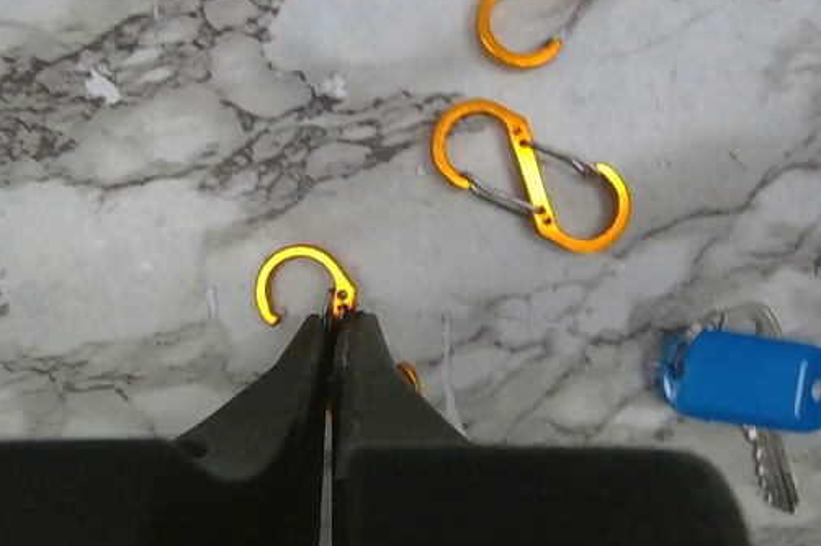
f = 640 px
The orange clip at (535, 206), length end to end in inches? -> around 2.0 inches
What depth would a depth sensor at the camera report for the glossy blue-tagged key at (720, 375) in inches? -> The glossy blue-tagged key at (720, 375) sits about 6.0 inches away.
